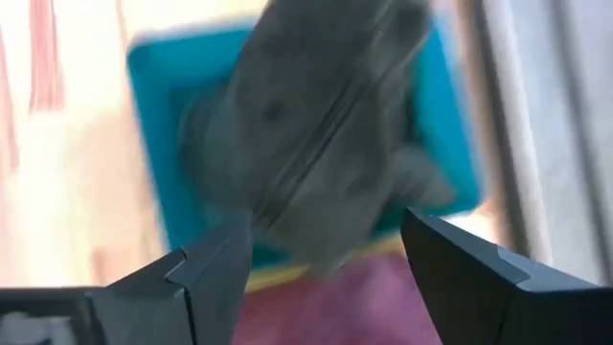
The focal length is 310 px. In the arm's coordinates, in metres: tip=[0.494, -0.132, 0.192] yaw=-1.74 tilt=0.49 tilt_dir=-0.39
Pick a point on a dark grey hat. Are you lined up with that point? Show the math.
Dark grey hat: pixel (316, 114)
Spot straight below the gripper: (304, 218)
Error right in the picture: about 0.005 m
Error up in the picture: about 0.062 m
Picture right, in the arm's axes = (cos(yaw), sin(yaw)) = (cos(-1.74), sin(-1.74)) = (-0.168, -0.986)
Picture up, in the arm's axes = (-sin(yaw), cos(yaw)) = (0.986, -0.168)
Move = error right * picture right + error up * picture up = 0.005 * (-0.168, -0.986) + 0.062 * (0.986, -0.168) = (0.060, -0.015) m
Target = tip + move = (0.494, -0.132) + (0.060, -0.015) = (0.554, -0.147) m
Length of the move = sqrt(0.060^2 + (-0.015)^2) = 0.062 m
Lined up (within 0.02 m)? 0.062 >= 0.02, so no
